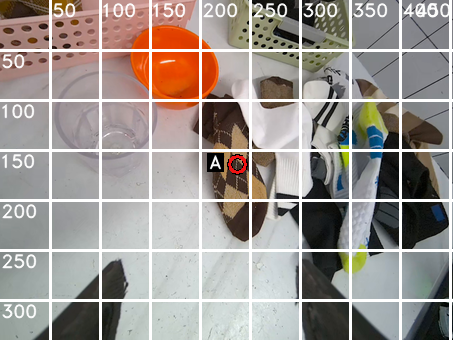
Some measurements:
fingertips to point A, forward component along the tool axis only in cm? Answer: About 18.4 centimetres.
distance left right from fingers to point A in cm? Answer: Maybe 4.7 centimetres to the right.
